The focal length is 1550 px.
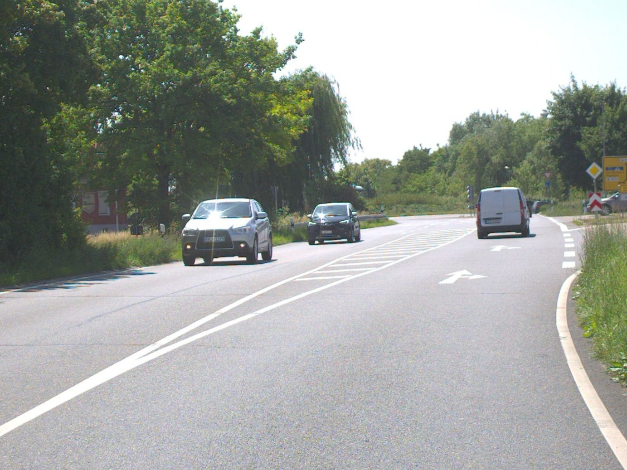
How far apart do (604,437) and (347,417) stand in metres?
1.76

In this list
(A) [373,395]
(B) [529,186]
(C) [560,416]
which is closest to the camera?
(C) [560,416]

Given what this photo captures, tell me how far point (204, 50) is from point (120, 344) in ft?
170

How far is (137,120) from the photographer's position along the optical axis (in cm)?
6815

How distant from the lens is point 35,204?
34.3 m

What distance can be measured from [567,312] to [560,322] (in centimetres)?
140

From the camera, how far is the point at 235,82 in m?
66.1

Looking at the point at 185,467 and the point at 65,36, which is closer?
the point at 185,467

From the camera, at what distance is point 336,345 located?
596 inches

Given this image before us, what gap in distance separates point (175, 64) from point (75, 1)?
3112 centimetres

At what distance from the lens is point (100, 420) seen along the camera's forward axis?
10.3 metres

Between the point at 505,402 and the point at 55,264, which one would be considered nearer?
the point at 505,402

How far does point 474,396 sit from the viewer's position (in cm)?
1143

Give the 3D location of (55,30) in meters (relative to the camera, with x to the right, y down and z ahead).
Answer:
(-5.25, -4.13, 31.48)

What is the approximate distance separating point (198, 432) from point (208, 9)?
60.4 m

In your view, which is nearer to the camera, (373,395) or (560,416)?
(560,416)

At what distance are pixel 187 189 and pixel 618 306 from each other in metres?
54.3

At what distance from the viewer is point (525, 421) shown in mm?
10244

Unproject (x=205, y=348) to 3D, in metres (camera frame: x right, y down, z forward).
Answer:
(-1.03, 1.08, 14.91)

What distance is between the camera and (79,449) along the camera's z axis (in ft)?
30.4

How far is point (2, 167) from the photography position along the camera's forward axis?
31348 millimetres

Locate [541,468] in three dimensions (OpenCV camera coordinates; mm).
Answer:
(1249, 1277, 8563)

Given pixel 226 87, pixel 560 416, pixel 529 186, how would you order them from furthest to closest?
pixel 226 87, pixel 529 186, pixel 560 416
